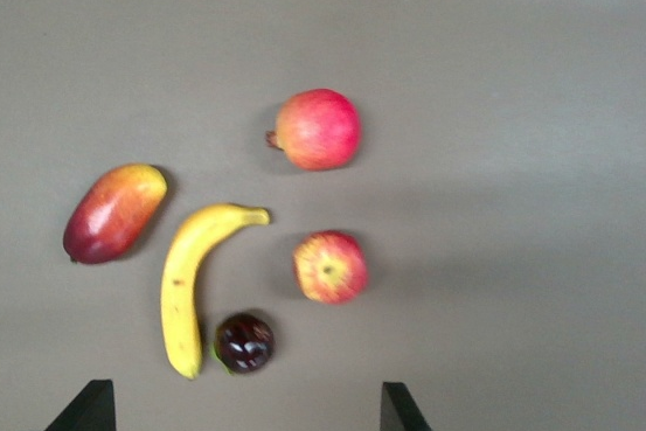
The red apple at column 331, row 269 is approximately 66 mm in width.
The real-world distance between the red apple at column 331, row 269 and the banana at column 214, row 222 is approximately 124 mm.
